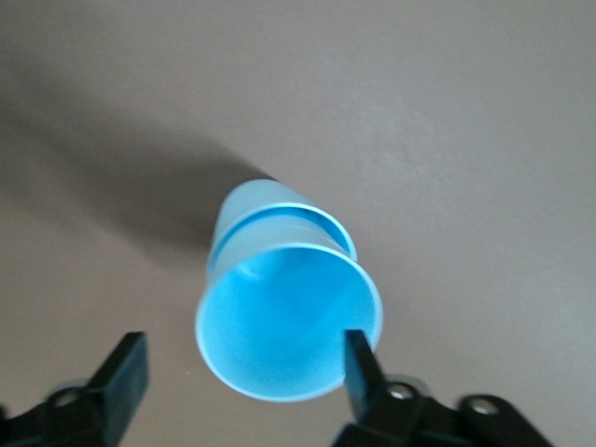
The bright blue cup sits 10.2 inches from the camera.
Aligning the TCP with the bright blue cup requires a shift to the right.
